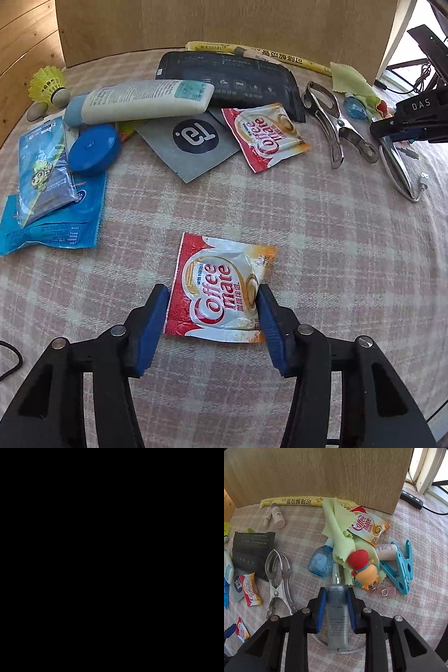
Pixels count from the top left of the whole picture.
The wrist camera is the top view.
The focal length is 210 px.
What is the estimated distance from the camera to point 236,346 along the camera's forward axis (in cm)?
10.9

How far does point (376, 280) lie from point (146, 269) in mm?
168

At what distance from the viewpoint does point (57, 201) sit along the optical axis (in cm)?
12.4

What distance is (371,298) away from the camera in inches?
4.88

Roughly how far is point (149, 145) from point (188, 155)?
0.123 feet

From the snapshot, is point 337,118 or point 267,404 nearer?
point 267,404

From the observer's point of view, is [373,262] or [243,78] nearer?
[373,262]

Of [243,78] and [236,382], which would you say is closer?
[236,382]

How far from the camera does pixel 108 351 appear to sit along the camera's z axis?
5.7cm

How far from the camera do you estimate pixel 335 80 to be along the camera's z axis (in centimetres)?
21.1

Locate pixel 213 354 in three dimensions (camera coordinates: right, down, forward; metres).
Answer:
(-0.006, 0.076, 0.107)

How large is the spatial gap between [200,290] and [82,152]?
0.456 ft

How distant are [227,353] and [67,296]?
11.3 centimetres

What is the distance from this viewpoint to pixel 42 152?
0.425 feet

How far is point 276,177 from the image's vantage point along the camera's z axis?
15.3 centimetres

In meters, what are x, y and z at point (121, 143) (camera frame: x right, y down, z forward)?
(-0.084, -0.068, 0.152)

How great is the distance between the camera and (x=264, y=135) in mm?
161
